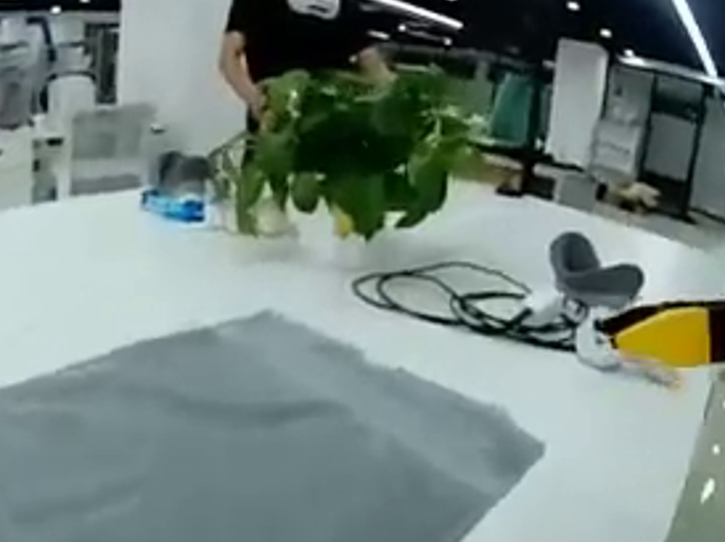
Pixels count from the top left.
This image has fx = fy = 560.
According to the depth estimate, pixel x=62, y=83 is 120.3 inches from the camera.
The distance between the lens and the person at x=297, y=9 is 65.7 inches.
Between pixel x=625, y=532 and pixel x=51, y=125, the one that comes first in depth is pixel x=625, y=532.
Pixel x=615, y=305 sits 29.6 inches from the camera.
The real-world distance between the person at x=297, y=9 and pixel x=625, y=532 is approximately 68.0 inches.
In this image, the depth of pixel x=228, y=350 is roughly 20.6 inches.
